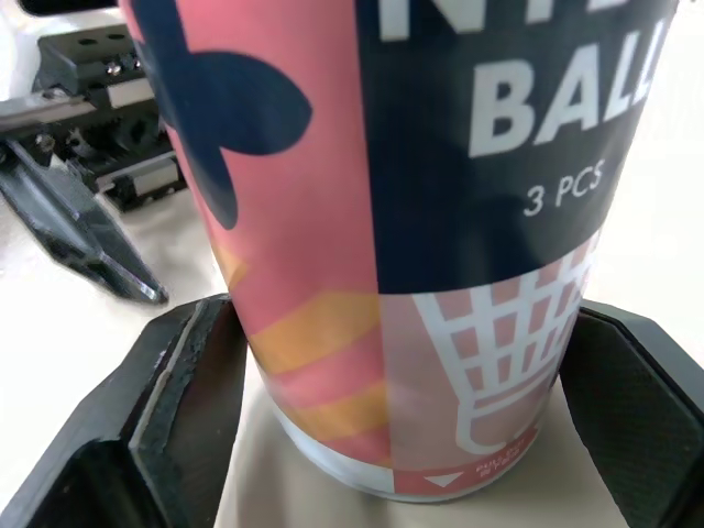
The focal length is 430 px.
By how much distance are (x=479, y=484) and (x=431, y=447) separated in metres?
0.022

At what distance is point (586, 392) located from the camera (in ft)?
0.257

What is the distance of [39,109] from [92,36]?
3.5 cm

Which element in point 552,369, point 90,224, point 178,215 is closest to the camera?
point 552,369

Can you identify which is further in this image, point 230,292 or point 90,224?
point 90,224

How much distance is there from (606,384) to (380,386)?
0.041 meters

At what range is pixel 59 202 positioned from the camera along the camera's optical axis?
126mm

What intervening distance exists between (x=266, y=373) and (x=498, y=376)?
4.0cm

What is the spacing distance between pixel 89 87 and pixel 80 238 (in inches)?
2.22

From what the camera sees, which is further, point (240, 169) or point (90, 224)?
point (90, 224)

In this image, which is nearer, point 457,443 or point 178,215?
point 457,443

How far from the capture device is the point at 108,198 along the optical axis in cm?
17.5

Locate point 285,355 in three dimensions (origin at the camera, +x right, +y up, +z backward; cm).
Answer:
(-1.1, -1.3, -6.6)

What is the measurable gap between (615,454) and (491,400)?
2.5 cm

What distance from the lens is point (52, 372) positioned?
0.117 m

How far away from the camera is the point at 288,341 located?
64 millimetres

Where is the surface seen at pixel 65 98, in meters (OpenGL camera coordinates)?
(-0.096, 0.056, -0.138)

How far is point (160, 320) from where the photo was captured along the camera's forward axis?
0.073 metres

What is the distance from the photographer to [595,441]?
0.076 m

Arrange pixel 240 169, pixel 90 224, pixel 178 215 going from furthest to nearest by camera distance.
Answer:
1. pixel 178 215
2. pixel 90 224
3. pixel 240 169

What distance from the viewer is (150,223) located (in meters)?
0.179

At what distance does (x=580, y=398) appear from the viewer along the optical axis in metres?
0.080

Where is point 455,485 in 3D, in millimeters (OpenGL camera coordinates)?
(19, -42, -82)
